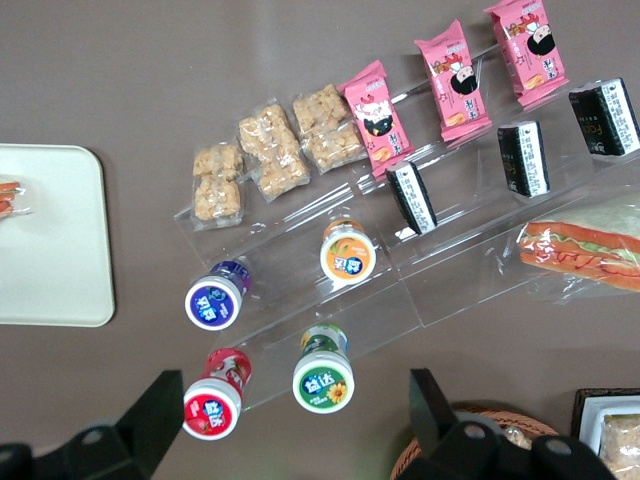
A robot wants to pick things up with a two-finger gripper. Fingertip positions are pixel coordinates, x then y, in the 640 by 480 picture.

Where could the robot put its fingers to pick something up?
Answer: [[191, 273], [247, 315]]

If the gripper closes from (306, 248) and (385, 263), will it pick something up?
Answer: Yes

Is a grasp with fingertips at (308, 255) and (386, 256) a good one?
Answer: Yes

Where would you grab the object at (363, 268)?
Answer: [[312, 257], [382, 245]]

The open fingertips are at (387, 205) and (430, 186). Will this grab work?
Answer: Yes

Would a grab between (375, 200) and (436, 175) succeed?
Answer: Yes

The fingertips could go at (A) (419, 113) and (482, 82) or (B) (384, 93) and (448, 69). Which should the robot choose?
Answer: A

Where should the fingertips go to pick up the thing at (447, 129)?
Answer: [[417, 98], [477, 70]]

